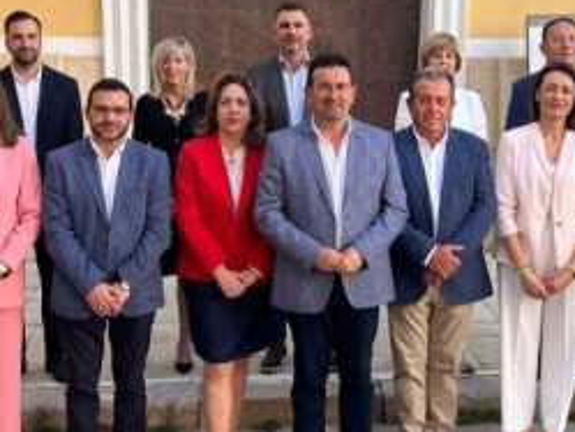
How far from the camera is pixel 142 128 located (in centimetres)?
481

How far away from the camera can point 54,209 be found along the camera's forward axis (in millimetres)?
4041

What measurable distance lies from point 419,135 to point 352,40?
416 cm

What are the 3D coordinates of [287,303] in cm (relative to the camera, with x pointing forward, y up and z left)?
(397, -35, 0)

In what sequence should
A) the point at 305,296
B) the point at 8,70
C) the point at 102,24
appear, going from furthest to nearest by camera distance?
the point at 102,24, the point at 8,70, the point at 305,296

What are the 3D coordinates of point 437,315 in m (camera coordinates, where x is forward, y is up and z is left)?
(4.29, -0.43, -0.65)

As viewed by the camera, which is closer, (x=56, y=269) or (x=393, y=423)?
(x=56, y=269)

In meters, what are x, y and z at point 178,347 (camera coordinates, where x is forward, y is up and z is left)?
(5.37, -0.70, 0.58)

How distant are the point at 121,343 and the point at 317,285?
2.84 feet

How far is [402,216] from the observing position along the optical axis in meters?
4.06

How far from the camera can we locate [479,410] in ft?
16.4

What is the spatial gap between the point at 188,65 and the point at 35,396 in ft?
5.88

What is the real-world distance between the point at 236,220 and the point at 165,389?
135cm

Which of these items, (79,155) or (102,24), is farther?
(102,24)

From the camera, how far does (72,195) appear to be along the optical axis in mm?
4027

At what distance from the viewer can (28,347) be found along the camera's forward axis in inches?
230

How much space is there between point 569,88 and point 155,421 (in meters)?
2.49

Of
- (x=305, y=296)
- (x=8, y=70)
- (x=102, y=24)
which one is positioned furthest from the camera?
(x=102, y=24)

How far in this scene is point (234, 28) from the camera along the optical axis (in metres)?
8.15

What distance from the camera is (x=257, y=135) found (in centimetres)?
413

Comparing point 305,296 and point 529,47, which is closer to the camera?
point 305,296

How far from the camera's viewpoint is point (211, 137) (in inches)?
163

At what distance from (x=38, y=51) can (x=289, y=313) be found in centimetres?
188
